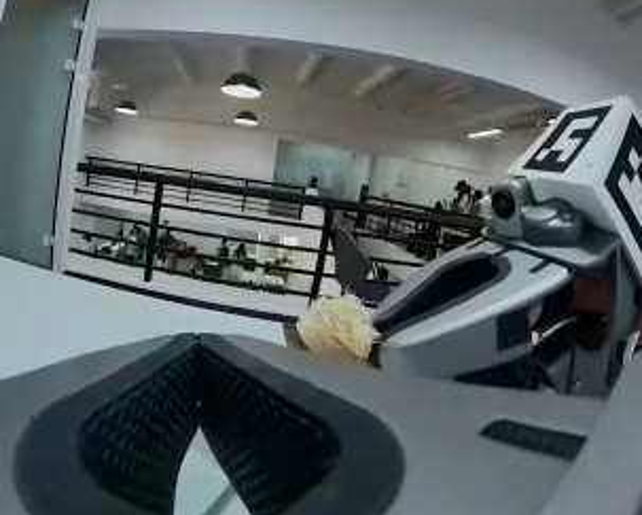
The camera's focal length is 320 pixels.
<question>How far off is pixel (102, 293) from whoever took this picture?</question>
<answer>60.4 centimeters</answer>
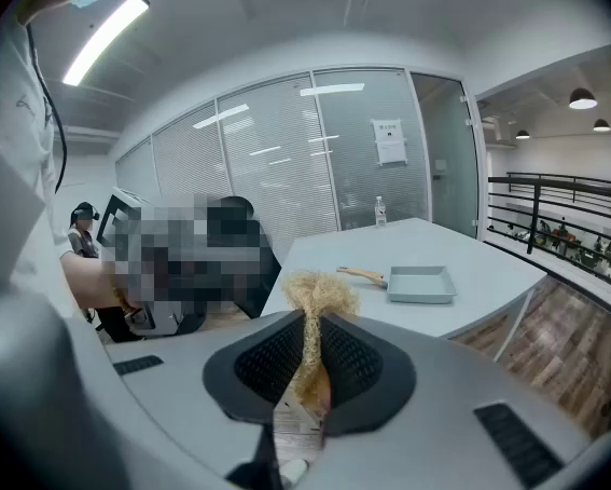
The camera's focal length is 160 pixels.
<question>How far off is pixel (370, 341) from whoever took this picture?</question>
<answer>6.6 centimeters</answer>
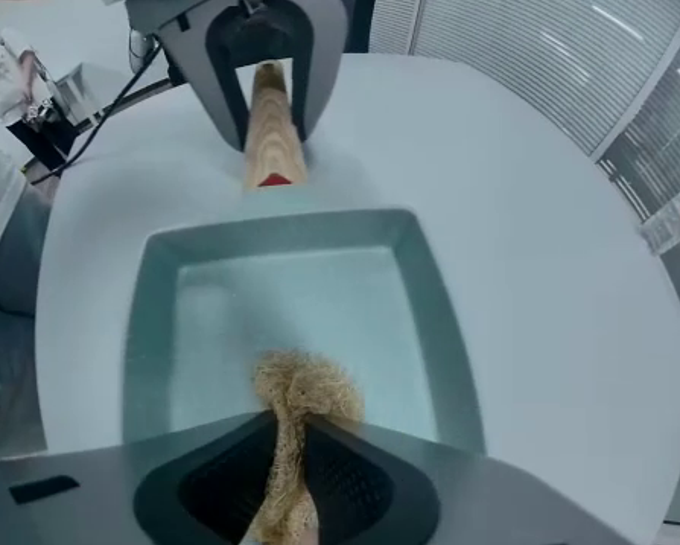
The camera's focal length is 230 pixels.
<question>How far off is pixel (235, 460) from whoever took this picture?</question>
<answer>5.5 centimeters</answer>
